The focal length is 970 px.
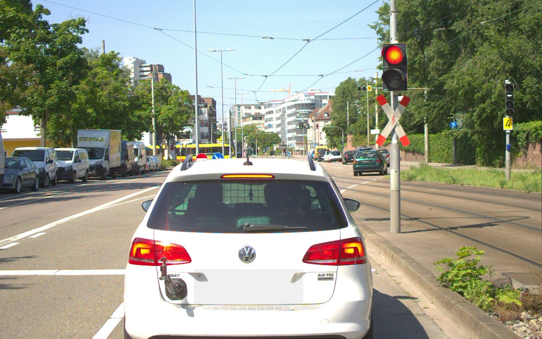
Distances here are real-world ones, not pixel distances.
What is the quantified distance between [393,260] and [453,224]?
4.92 meters

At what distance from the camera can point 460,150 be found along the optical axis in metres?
72.0

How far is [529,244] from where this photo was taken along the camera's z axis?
45.6ft

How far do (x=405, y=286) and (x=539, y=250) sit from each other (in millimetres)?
3047

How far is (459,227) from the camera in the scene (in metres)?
17.0

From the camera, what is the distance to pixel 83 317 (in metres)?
8.95

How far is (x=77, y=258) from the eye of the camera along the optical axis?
540 inches

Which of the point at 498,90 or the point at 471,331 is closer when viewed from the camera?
the point at 471,331

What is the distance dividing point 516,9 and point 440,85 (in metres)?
7.74

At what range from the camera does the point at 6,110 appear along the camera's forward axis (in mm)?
45723

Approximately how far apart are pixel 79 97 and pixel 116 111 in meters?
19.8

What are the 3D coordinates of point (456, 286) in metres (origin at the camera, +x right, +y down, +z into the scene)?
(1.84, 1.18, 9.48)

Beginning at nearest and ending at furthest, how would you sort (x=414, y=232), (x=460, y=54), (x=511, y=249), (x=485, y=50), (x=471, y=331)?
1. (x=471, y=331)
2. (x=511, y=249)
3. (x=414, y=232)
4. (x=485, y=50)
5. (x=460, y=54)

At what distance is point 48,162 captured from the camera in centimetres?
4522

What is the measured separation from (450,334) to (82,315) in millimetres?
3358

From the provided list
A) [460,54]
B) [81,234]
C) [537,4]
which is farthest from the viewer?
[460,54]

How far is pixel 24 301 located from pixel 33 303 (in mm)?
209

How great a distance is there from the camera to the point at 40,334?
8.00 meters

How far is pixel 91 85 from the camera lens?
64.7 m

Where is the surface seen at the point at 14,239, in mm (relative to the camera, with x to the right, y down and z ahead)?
(-4410, 1270, 16732)

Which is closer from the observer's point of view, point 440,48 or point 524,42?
point 524,42

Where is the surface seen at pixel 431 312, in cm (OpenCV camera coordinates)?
(154, 138, 917)

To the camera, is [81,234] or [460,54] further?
[460,54]
